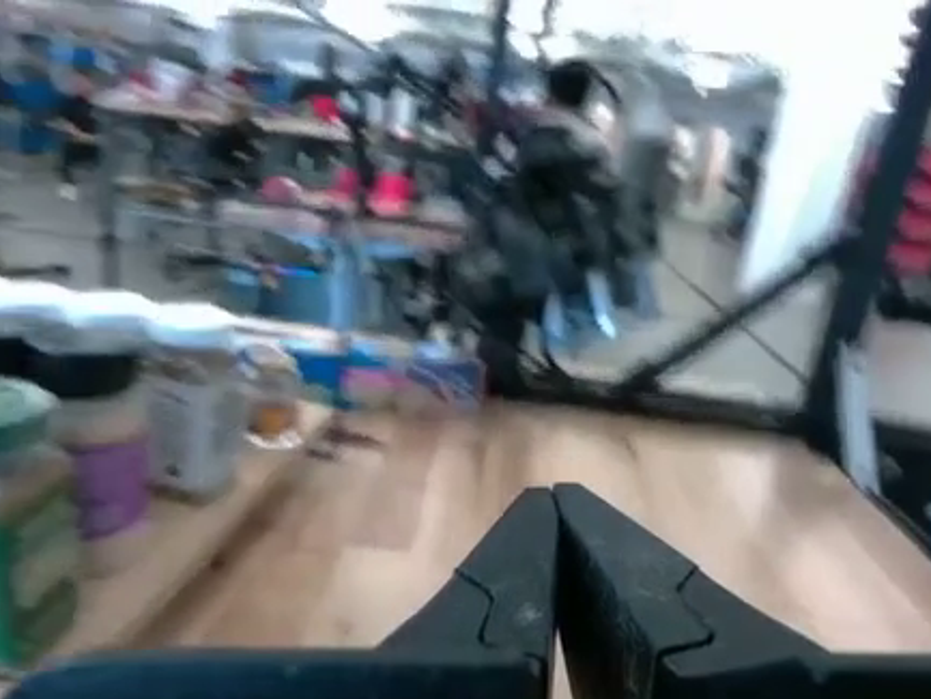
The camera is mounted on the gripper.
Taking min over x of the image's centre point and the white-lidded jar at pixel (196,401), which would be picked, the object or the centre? the object
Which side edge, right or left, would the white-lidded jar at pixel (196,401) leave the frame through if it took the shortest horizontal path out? left
